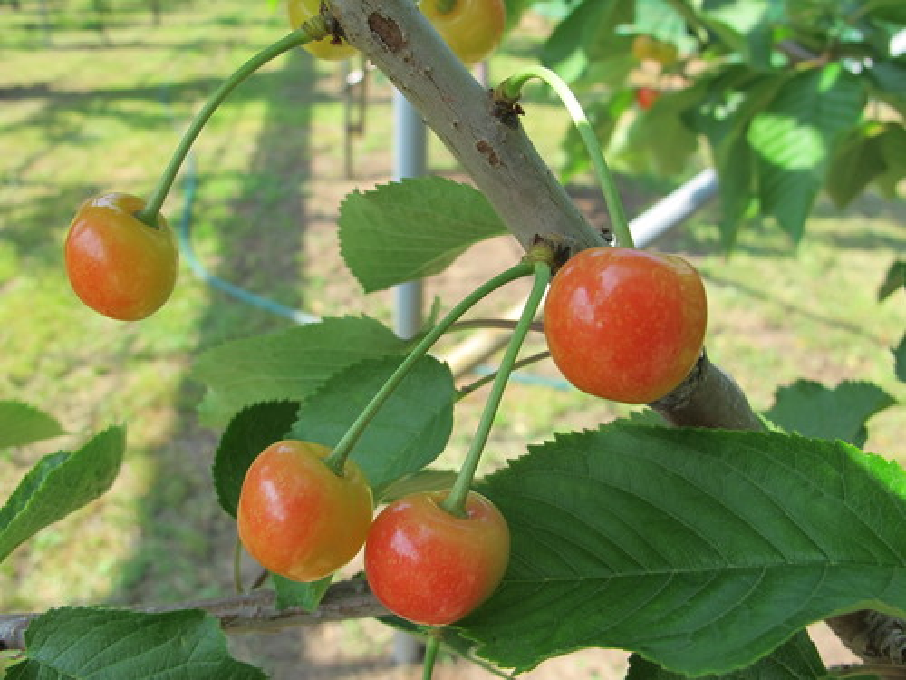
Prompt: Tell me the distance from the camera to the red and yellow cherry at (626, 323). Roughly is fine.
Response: Maybe 208 mm.

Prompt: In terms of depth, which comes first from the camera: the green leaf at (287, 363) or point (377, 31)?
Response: Point (377, 31) is closest.

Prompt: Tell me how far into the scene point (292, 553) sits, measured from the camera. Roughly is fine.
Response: It's about 224 mm away.

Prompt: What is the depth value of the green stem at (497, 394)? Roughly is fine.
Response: Around 218 mm.

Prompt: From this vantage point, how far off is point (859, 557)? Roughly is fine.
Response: It's roughly 235 mm from the lens.

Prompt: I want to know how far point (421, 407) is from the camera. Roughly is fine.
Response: It's roughly 263 mm from the lens.

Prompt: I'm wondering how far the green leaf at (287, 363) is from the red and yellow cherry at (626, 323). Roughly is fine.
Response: approx 115 mm

